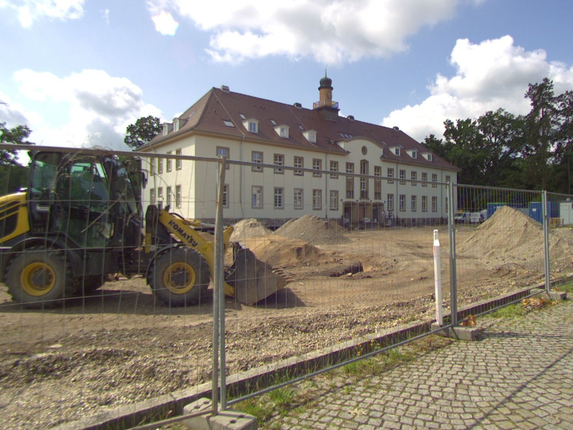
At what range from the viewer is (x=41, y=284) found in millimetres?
6771

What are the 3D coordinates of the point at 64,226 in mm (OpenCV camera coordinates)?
(-3589, 188, 6802)

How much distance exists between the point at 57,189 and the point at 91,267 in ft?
4.40

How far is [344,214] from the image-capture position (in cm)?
5287

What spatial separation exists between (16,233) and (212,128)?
35.6m

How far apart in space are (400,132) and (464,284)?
6618 cm

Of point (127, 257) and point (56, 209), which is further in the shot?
point (127, 257)

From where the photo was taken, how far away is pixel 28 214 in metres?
6.83

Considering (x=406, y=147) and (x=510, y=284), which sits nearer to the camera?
(x=510, y=284)

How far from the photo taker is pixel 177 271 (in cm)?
692

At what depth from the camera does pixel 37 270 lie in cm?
672

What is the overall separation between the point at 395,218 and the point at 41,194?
5630cm

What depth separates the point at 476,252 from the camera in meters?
18.1

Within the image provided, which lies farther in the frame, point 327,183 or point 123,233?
point 327,183

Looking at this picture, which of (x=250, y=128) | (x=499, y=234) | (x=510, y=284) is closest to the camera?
(x=510, y=284)

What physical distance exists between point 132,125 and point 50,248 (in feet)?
241

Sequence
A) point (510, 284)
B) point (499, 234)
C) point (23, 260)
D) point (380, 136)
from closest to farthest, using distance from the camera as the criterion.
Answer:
point (23, 260)
point (510, 284)
point (499, 234)
point (380, 136)

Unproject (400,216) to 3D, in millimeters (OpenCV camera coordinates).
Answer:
(17529, 132, 60378)

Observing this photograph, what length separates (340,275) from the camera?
11744mm

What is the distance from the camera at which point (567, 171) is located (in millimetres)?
60918

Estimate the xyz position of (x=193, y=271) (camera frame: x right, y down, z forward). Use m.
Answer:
(-1.58, 0.93, 7.01)

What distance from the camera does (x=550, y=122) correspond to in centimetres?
6224

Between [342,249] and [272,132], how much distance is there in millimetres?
28182
